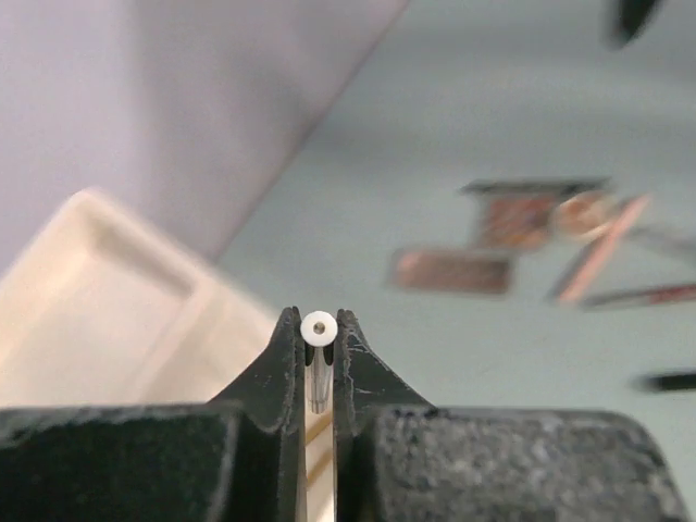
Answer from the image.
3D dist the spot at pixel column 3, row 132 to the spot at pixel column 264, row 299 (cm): 34.2
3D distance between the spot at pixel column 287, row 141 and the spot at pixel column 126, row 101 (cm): 25.3
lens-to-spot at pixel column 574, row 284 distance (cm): 45.6
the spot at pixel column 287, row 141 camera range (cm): 72.6
